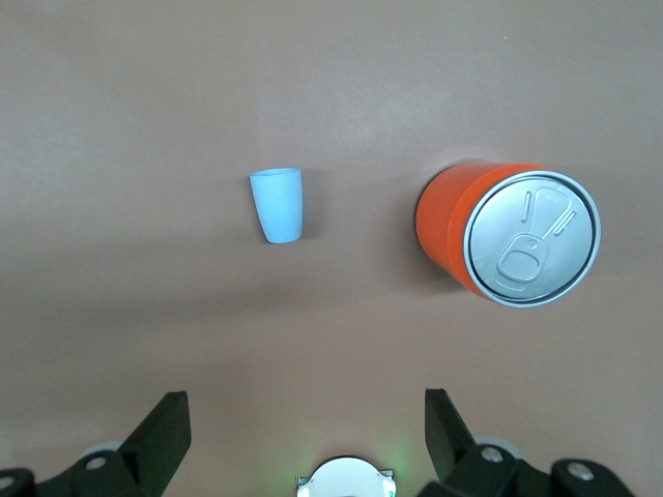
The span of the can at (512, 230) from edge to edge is 16.5 centimeters.
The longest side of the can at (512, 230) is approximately 24.9 centimeters.
